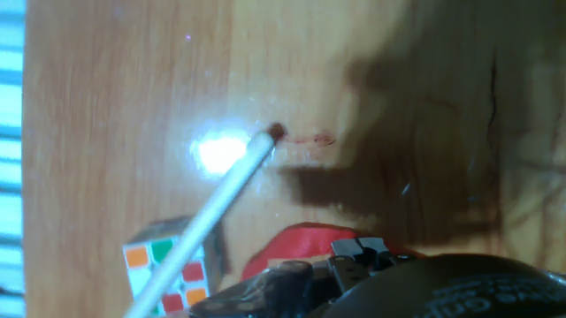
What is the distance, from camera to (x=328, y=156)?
13.14 inches

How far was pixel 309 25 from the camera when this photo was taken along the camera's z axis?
324 millimetres

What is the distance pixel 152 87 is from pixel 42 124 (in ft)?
0.311

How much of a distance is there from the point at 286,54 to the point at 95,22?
154mm

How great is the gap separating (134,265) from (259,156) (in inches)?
4.68

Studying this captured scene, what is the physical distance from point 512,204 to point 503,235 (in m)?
0.027

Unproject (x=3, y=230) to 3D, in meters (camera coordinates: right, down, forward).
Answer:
(-0.242, 0.058, 0.340)

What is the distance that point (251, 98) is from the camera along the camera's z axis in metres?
0.328

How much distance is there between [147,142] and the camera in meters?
0.331

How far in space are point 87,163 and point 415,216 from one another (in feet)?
0.909

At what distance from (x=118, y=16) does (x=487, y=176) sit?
32.9 cm

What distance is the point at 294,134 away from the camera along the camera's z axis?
0.331 metres

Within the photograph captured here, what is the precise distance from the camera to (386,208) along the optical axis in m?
0.339

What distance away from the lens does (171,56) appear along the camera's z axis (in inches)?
12.76

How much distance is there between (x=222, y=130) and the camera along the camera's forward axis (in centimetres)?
33.0

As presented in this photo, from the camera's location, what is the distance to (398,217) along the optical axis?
0.340 meters

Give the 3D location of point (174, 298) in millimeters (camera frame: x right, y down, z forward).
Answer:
(-82, 98, 287)

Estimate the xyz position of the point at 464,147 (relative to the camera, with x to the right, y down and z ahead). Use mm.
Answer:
(146, -12, 334)
